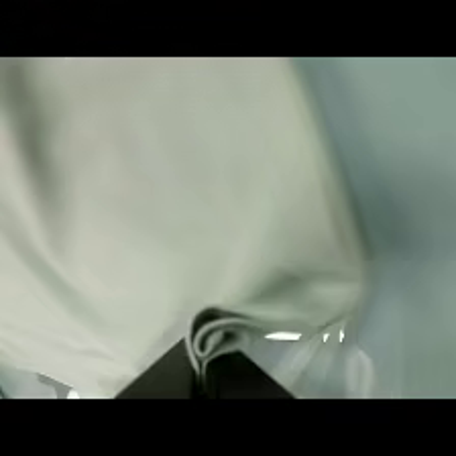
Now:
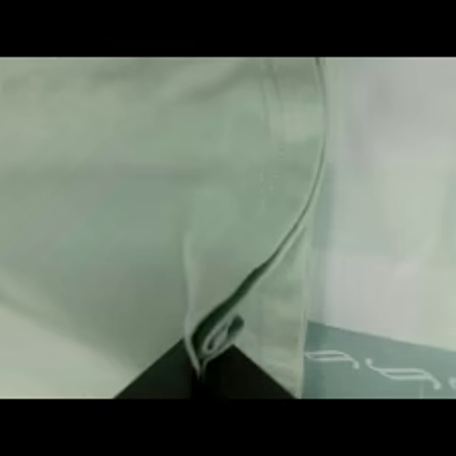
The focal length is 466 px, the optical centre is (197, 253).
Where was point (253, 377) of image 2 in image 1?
on the gripper
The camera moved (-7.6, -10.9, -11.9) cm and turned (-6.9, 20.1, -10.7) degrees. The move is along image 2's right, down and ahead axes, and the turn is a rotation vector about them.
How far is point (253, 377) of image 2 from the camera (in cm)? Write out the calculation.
In image 1: it moves with the camera, so can't triangulate
Depth by eye ≈ 14.6 cm
